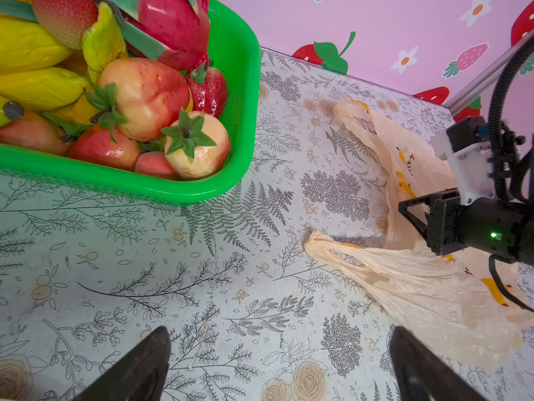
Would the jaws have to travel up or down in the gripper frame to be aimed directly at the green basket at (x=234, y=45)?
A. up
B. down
A
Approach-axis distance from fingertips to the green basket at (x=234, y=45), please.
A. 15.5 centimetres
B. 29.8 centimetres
B
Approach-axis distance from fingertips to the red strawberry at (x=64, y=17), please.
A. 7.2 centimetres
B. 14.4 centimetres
B
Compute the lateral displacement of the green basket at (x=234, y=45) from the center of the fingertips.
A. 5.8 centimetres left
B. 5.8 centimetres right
A
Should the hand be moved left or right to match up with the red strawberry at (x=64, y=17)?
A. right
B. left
B
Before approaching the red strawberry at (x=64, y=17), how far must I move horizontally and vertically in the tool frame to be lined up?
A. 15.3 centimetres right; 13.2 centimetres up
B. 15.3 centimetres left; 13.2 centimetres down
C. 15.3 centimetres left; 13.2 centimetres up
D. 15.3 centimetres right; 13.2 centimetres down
C
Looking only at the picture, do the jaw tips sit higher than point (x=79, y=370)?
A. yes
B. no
A
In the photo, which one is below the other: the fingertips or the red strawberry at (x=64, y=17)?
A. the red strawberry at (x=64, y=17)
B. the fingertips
B
